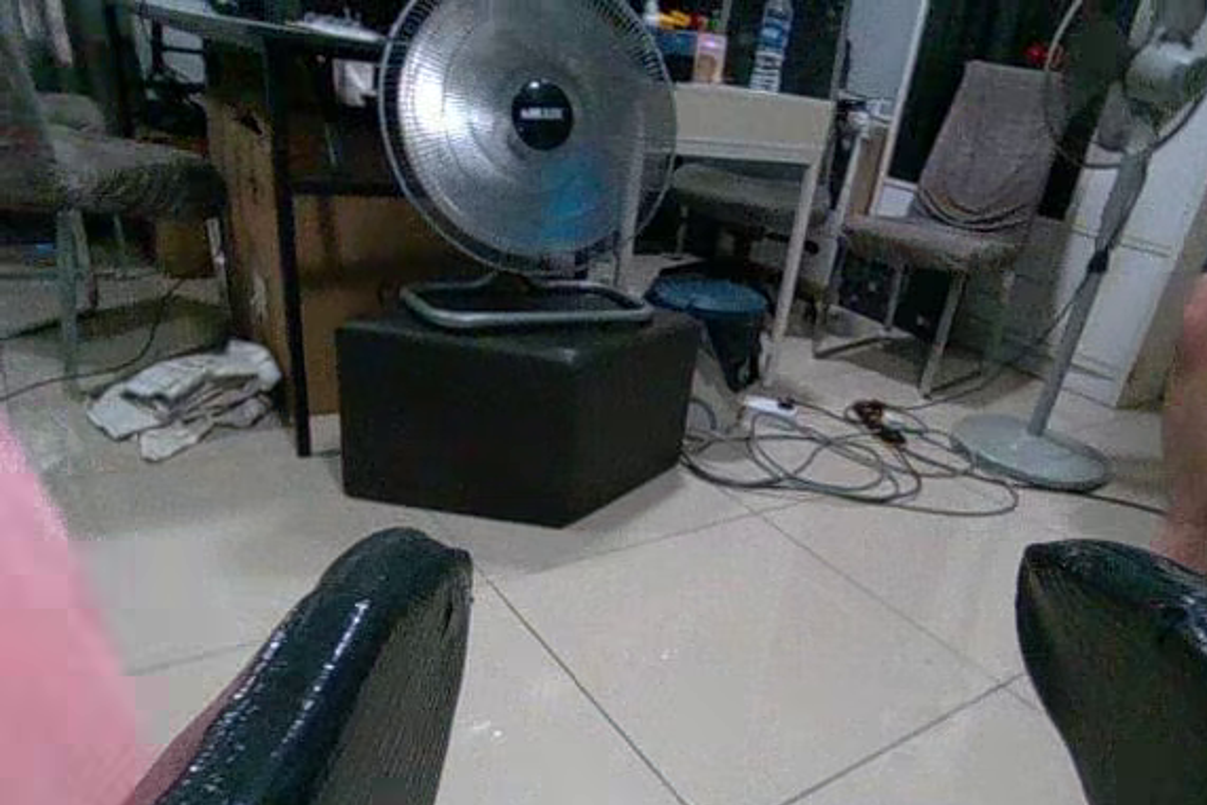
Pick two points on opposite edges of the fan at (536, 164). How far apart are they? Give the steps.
True span: about 40.6 cm
Opposite edges: (394, 164), (671, 164)
Span in pixels = 671 - 394 = 277 px
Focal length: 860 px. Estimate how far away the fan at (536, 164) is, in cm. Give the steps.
Distance from the camera = focal length * true span / span in pixels = 860 * 40.6 / 277 = 126.1 cm
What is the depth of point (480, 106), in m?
1.220
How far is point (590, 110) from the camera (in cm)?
126.1
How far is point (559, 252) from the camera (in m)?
1.304
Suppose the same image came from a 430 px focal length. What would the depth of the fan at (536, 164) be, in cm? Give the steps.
Distance from the camera = focal length * true span / span in pixels = 430 * 40.6 / 277 = 63.0 cm
